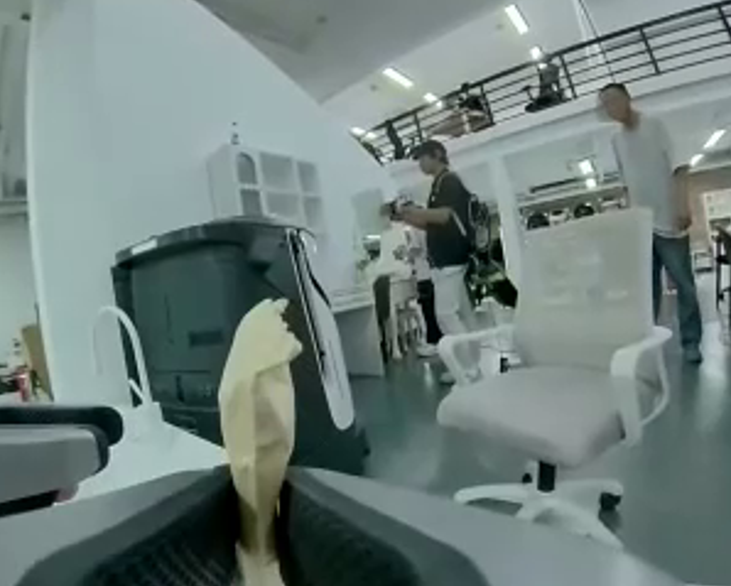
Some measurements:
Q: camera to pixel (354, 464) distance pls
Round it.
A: 1.4 m
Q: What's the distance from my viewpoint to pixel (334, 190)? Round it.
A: 3.5 m
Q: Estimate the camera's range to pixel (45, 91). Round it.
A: 0.9 m
